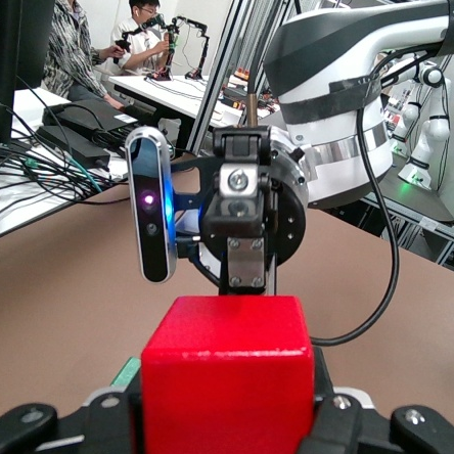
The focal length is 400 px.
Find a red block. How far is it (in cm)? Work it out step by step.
Pixel: (229, 365)
Edge pixels: (141, 376), (313, 376)
Span in pixels = 313 − 141 = 172 px
Real span ≈ 4.9 cm
Depth = focal length × real span ÷ span in pixels = 400 × 4.9 ÷ 172 = 11.4 cm
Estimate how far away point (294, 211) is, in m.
0.269
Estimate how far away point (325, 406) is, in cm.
11.3
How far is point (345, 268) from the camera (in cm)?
101.2
